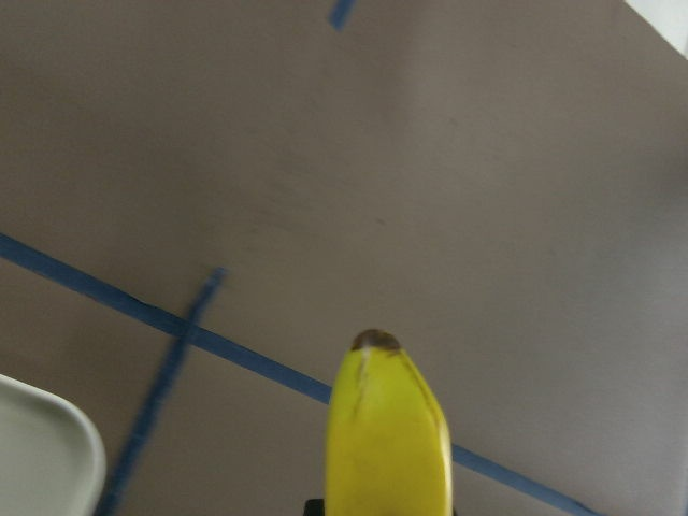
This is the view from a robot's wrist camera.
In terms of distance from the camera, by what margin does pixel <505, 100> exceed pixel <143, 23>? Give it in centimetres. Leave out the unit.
9.2
